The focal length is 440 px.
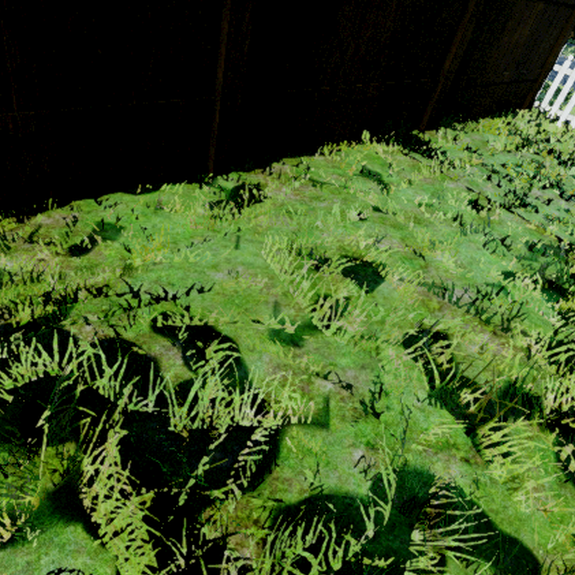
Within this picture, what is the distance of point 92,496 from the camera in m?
1.54

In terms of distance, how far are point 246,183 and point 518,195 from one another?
8.98 feet

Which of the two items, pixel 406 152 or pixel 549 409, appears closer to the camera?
pixel 549 409

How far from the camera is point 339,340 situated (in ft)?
7.62

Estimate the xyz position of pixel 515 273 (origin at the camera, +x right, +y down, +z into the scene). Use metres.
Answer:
(1.65, -0.11, 3.18)

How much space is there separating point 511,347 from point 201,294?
1701 mm

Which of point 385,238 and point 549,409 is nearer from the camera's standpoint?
point 549,409

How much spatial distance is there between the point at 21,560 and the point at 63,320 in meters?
0.98

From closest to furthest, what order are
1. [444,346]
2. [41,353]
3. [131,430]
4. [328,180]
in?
[131,430] < [41,353] < [444,346] < [328,180]

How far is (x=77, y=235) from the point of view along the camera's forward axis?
2.52 meters

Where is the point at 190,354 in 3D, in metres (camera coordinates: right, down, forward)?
(-0.45, 0.31, 2.07)

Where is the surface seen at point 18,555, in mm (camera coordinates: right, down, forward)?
(-824, 815, 1382)

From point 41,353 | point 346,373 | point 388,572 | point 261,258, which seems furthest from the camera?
point 261,258

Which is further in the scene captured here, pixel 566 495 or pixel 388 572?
pixel 566 495

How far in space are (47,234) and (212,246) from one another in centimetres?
94

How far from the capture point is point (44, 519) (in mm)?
1463

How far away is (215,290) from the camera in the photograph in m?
2.41

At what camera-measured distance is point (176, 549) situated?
1.46 m

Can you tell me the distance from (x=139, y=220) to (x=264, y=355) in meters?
1.27

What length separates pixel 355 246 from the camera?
2.97 meters

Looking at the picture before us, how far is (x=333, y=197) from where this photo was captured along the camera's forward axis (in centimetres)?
349

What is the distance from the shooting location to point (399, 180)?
398 cm

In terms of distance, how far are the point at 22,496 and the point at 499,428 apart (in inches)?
77.6
